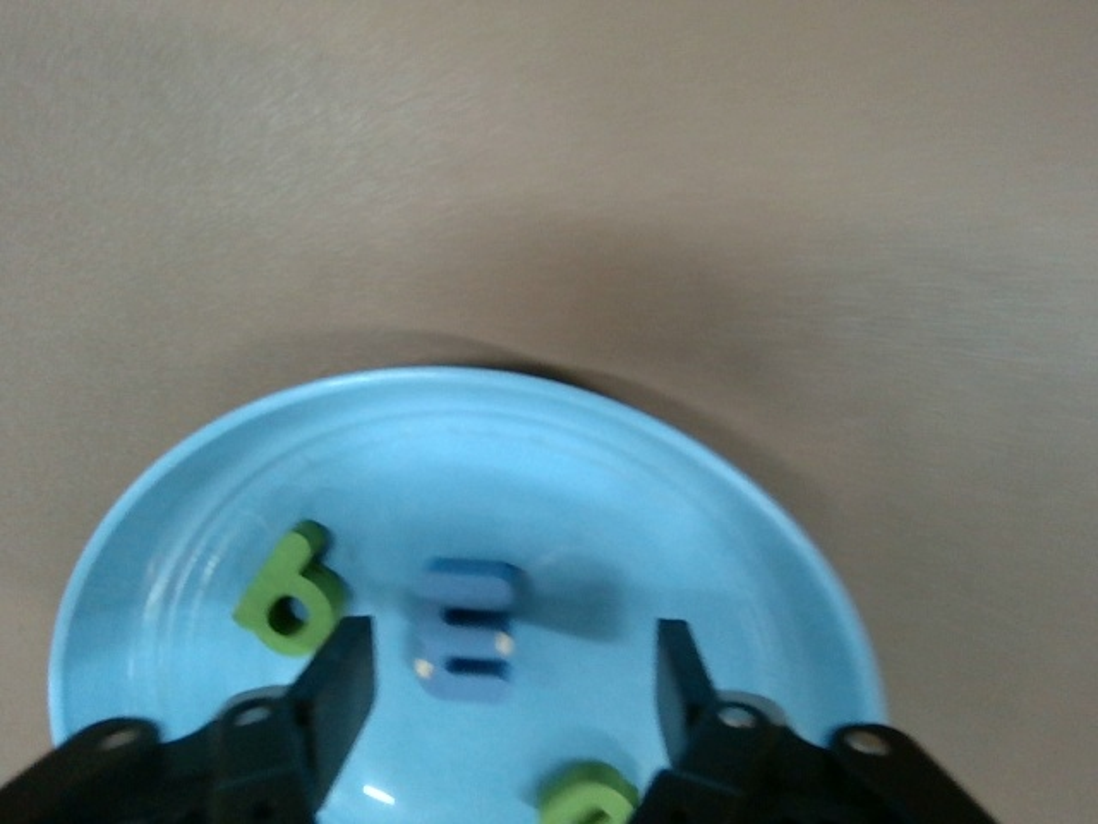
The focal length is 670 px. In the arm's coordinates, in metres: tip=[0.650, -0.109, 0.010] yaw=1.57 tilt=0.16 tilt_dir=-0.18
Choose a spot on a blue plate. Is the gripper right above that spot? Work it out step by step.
Blue plate: pixel (567, 464)
Spot straight below the gripper: (515, 652)
Offset right in the picture ≈ 0.014 m
Offset up in the picture ≈ 0.052 m
Picture right, in the arm's axes = (cos(yaw), sin(yaw)) = (cos(1.57), sin(1.57)) = (0.001, 1.000)
Picture up, in the arm's axes = (-sin(yaw), cos(yaw)) = (-1.000, 0.001)
Move = offset right * picture right + offset up * picture up = 0.014 * (0.001, 1.000) + 0.052 * (-1.000, 0.001) = (-0.052, 0.014) m
Target = tip + move = (0.650, -0.109) + (-0.052, 0.014) = (0.598, -0.095) m
Distance to move = sqrt((-0.052)^2 + 0.014^2) = 0.054 m
Lined up (within 0.02 m)? 0.054 >= 0.02, so no
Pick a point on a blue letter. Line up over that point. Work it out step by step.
Blue letter: pixel (467, 629)
Spot straight below the gripper: (515, 652)
Offset right in the picture ≈ -0.012 m
Offset up in the picture ≈ 0.009 m
Picture right, in the arm's axes = (cos(yaw), sin(yaw)) = (cos(1.57), sin(1.57)) = (0.001, 1.000)
Picture up, in the arm's axes = (-sin(yaw), cos(yaw)) = (-1.000, 0.001)
Move = offset right * picture right + offset up * picture up = -0.012 * (0.001, 1.000) + 0.009 * (-1.000, 0.001) = (-0.009, -0.012) m
Target = tip + move = (0.650, -0.109) + (-0.009, -0.012) = (0.641, -0.121) m
Distance to move = sqrt((-0.009)^2 + (-0.012)^2) = 0.015 m
Lined up already (within 0.02 m)? 0.015 < 0.02, so yes
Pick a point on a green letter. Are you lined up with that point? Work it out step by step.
Green letter: pixel (289, 593)
Spot straight below the gripper: (515, 652)
Offset right in the picture ≈ -0.057 m
Offset up in the picture ≈ 0.019 m
Picture right, in the arm's axes = (cos(yaw), sin(yaw)) = (cos(1.57), sin(1.57)) = (0.001, 1.000)
Picture up, in the arm's axes = (-sin(yaw), cos(yaw)) = (-1.000, 0.001)
Move = offset right * picture right + offset up * picture up = -0.057 * (0.001, 1.000) + 0.019 * (-1.000, 0.001) = (-0.019, -0.057) m
Target = tip + move = (0.650, -0.109) + (-0.019, -0.057) = (0.631, -0.166) m
Distance to move = sqrt((-0.019)^2 + (-0.057)^2) = 0.060 m
Lined up (within 0.02 m)? 0.060 >= 0.02, so no
